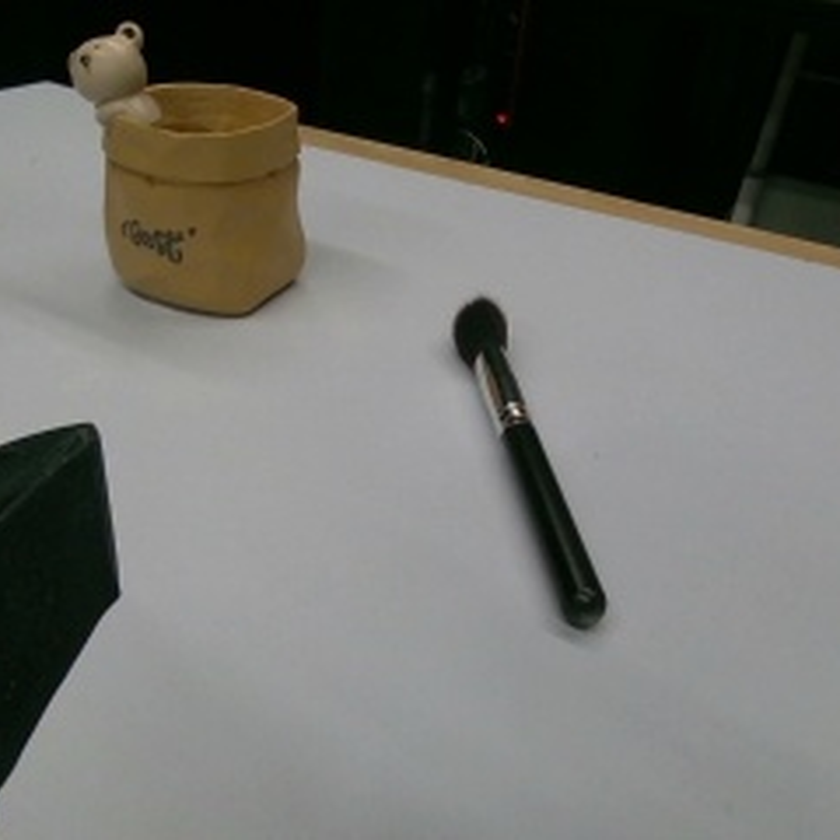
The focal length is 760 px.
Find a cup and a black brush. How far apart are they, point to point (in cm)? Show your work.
Cup: at (201, 194), depth ≈ 28.9 cm
Black brush: at (533, 463), depth ≈ 22.8 cm
Offset across the image ≈ 15.3 cm
Depth offset = 28.9 − 22.8 = 6.1 cm
Straight-line distance = √(offset across the image² + depth offset²) = √(15.3² + 6.1²) = 16.5 cm
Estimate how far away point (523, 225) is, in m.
0.419
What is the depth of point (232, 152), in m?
0.283
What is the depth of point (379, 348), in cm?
30.4
